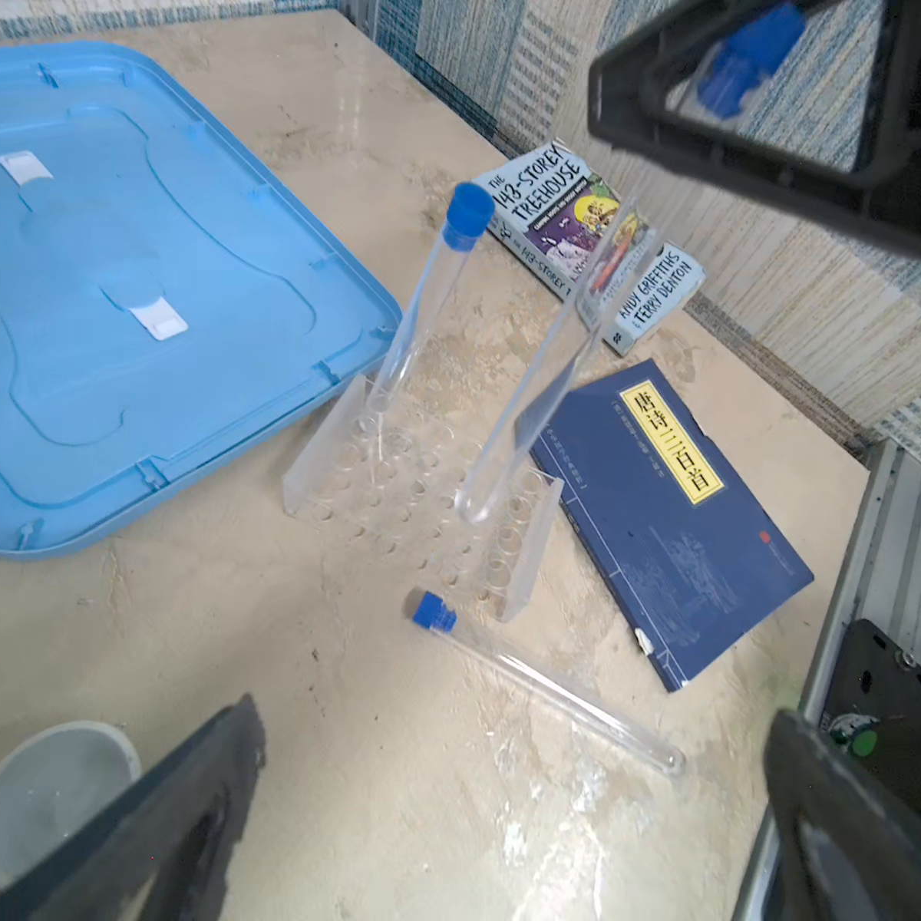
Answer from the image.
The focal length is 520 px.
Q: Tell me the sideways offset of the lone rack at pixel (x=394, y=512) relative to the end effector. A rough figure will do.
A: left by 6cm
Q: How far ahead of the fingertips is the lone rack at pixel (x=394, y=512), measured along the gripper's pointing direction? A rough figure will do.
A: 19cm
